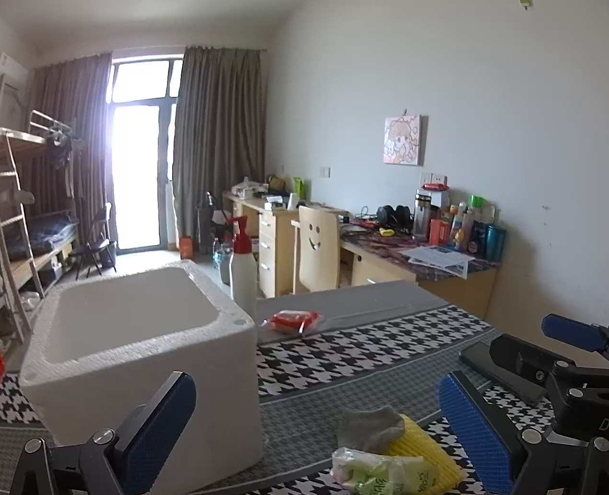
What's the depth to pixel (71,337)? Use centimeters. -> Around 20.9 centimeters.
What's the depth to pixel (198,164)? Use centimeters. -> Around 347.8 centimeters.
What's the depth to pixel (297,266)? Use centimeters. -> Around 167.4 centimeters.
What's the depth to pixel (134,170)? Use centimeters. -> Around 324.4 centimeters.
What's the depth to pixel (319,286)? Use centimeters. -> Around 139.7 centimeters.
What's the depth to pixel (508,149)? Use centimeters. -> Around 100.7 centimeters.
